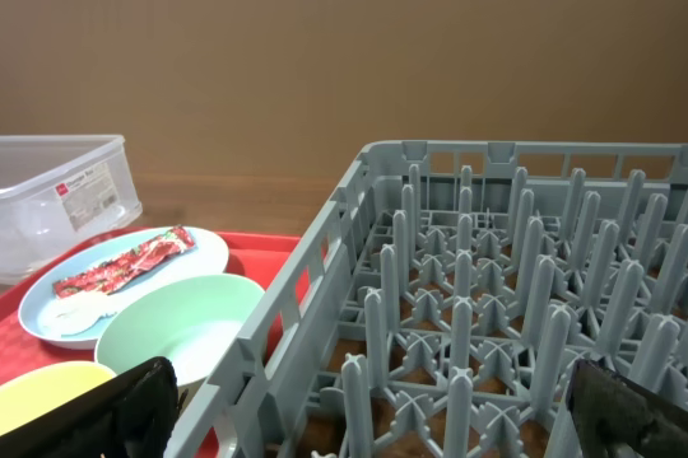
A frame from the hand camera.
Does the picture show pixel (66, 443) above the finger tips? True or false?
False.
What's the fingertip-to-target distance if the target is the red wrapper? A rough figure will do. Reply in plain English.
The gap between the jaw tips and the red wrapper is about 16 inches.
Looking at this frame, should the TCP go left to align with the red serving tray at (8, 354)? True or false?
True
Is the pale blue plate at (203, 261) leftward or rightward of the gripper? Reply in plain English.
To grasp the pale blue plate, the jaws have to slide left.
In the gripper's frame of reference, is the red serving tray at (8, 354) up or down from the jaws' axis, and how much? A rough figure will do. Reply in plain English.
In the gripper frame, the vertical correction needed to align with the red serving tray at (8, 354) is 7 inches down.
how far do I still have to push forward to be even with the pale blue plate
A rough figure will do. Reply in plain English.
The approach depth from the fingertips to the pale blue plate is about 12 inches.
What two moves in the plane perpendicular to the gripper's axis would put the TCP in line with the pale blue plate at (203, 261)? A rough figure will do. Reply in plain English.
To line the gripper up with the pale blue plate at (203, 261) in its own frame, it should move 7 inches left and 6 inches down.
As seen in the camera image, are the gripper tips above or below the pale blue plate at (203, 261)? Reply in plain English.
In the camera image, the gripper tips are below the pale blue plate at (203, 261).
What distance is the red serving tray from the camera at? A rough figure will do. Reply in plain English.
Looking through the camera, the red serving tray is about 13 inches away.
